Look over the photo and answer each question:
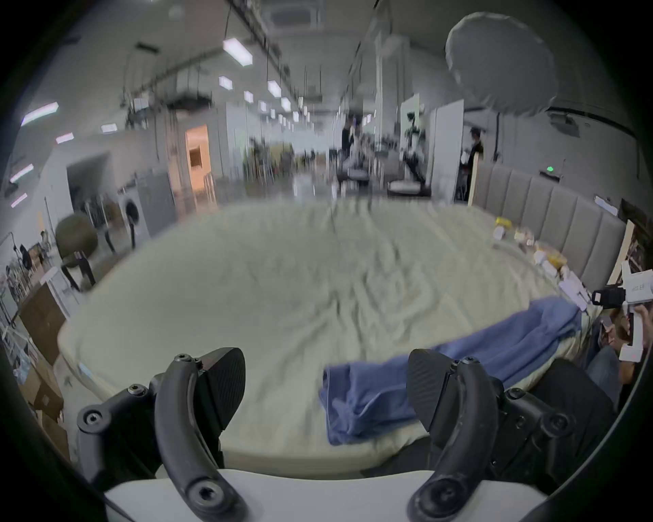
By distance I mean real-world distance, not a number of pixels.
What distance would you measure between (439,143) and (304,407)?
12.484ft

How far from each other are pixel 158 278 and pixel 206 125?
292.66 inches

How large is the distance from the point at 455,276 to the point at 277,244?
0.54 metres

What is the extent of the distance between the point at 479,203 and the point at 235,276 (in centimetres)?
149.3

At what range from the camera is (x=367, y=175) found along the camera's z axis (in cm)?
392.2

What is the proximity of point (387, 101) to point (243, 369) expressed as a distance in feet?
21.60

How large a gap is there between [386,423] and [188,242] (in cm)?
87.2

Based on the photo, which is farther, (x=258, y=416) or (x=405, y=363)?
(x=405, y=363)

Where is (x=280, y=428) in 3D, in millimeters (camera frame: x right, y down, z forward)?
(-60, 214, 183)

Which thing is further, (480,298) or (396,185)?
(396,185)

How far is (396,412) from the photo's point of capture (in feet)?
0.61

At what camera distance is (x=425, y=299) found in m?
0.38

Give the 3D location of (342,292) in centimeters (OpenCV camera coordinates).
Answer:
(3.4, 6.5, 40.8)

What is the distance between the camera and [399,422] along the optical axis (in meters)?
0.18

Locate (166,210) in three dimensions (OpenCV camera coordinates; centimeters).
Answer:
(-208.0, -66.0, 188.5)

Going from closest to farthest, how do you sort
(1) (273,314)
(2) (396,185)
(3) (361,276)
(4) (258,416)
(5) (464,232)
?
(4) (258,416)
(1) (273,314)
(3) (361,276)
(5) (464,232)
(2) (396,185)

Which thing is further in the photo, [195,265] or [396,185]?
[396,185]

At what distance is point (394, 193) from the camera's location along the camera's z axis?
2.79m

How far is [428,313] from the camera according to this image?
342 millimetres

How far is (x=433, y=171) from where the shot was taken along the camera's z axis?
2982 millimetres

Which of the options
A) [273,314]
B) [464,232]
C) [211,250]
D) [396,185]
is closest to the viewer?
[273,314]

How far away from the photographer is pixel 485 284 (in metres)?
0.40

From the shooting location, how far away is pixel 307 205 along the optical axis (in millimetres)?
1044
